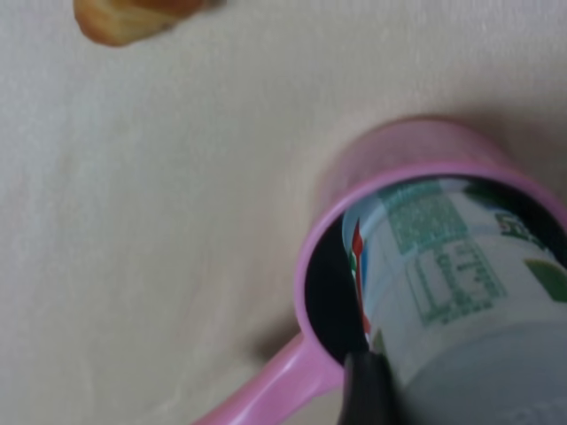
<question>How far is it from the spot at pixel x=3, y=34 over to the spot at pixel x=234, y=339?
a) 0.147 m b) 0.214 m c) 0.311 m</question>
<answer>a)</answer>
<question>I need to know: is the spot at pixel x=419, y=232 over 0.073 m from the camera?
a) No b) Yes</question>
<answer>b)</answer>
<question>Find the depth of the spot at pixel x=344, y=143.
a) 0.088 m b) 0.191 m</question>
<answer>b)</answer>
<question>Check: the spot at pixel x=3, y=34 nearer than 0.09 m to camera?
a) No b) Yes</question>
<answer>a)</answer>
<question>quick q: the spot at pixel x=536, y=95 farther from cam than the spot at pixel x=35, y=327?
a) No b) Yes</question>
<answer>a)</answer>
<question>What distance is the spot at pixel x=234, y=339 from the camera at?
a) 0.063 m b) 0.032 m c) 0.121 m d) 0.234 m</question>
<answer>d)</answer>
